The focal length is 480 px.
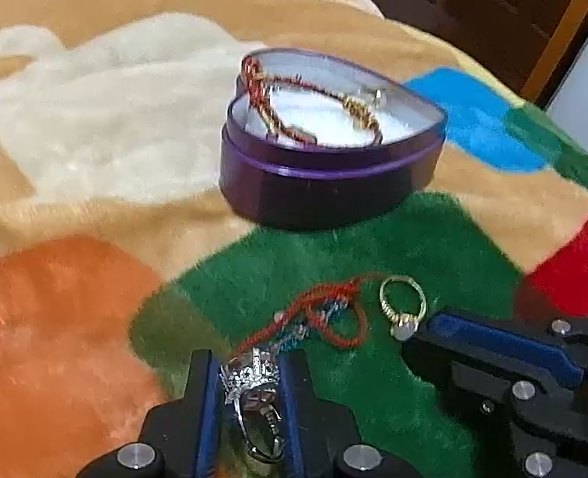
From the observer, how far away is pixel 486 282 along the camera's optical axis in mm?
187

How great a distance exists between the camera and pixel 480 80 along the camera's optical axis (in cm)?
32.4

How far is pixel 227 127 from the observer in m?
0.174

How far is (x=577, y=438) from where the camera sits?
9.7cm

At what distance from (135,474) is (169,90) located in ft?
0.677

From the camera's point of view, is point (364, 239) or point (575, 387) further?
point (364, 239)

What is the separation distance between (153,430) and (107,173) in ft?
0.435

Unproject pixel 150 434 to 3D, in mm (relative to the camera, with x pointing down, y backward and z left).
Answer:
(39, -87, 28)

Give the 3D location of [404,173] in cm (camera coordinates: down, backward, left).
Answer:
(-2.6, -19.0, -4.5)

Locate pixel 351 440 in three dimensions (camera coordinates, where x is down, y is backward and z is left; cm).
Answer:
(3.9, -8.8, -1.2)

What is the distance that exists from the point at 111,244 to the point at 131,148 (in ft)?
0.200

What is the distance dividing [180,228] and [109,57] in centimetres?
13.4

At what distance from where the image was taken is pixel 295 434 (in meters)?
0.089

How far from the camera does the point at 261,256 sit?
17.7 cm

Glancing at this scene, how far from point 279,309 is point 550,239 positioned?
0.447 feet

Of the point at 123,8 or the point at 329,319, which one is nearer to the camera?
the point at 329,319

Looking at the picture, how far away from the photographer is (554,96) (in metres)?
1.120

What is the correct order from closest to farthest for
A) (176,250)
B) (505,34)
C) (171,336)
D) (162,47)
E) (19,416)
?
(19,416) → (171,336) → (176,250) → (162,47) → (505,34)

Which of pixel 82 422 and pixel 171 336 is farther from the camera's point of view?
pixel 171 336

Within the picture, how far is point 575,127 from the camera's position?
1095 mm

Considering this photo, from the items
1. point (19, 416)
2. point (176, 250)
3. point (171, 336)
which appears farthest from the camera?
point (176, 250)

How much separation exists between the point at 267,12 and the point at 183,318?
0.243 metres

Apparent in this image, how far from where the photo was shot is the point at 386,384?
0.151m
